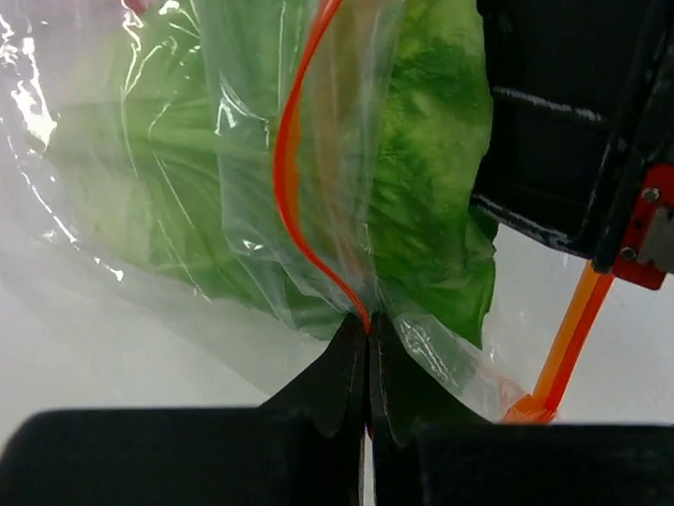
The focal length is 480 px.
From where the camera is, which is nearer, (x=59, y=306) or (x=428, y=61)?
(x=428, y=61)

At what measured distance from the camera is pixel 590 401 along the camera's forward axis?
225 millimetres

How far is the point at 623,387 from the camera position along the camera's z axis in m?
0.228

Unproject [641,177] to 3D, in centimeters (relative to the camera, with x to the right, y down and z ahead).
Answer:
(5.2, -1.3, 7.9)

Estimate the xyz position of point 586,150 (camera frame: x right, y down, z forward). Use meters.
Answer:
(0.049, -0.020, 0.091)

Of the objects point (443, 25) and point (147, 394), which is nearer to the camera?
point (443, 25)

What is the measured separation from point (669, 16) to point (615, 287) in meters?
0.205

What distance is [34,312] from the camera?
23.5 cm

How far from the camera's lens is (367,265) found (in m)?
0.138

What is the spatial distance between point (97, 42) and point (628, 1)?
28.1 cm

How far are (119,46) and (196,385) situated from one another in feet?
0.628

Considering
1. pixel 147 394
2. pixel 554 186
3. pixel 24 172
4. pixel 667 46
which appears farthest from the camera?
pixel 24 172

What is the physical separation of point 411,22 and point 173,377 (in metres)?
0.185

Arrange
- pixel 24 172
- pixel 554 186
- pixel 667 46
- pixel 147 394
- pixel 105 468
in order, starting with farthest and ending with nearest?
1. pixel 24 172
2. pixel 147 394
3. pixel 554 186
4. pixel 667 46
5. pixel 105 468

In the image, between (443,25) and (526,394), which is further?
(526,394)

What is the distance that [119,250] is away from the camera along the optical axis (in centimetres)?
24.4

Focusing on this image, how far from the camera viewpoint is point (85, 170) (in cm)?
25.6

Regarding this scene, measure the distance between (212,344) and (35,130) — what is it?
0.152m

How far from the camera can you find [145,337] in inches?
9.14

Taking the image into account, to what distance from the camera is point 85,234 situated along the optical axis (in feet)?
0.816

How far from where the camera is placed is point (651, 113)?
75mm

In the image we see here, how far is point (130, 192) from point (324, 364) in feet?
0.607

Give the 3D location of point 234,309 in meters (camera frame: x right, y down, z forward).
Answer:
(-0.049, 0.028, 0.237)
